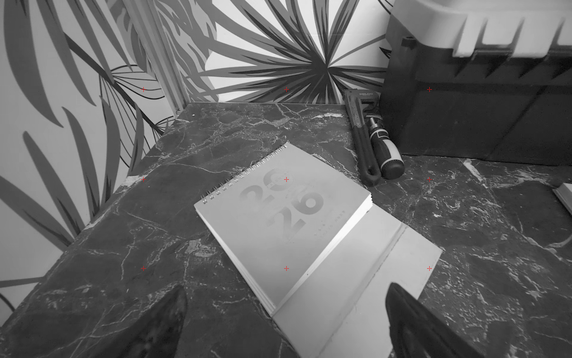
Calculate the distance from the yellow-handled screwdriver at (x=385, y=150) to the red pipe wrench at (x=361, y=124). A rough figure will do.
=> Approximately 77mm
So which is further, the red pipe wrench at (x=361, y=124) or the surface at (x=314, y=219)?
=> The red pipe wrench at (x=361, y=124)
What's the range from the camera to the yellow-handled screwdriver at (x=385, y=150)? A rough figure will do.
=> Approximately 255mm
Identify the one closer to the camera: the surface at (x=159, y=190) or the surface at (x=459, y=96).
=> The surface at (x=459, y=96)
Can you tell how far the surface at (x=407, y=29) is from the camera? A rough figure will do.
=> Approximately 231mm
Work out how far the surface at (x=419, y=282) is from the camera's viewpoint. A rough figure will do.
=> Approximately 175mm
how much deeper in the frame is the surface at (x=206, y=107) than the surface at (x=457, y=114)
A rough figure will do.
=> Approximately 173mm
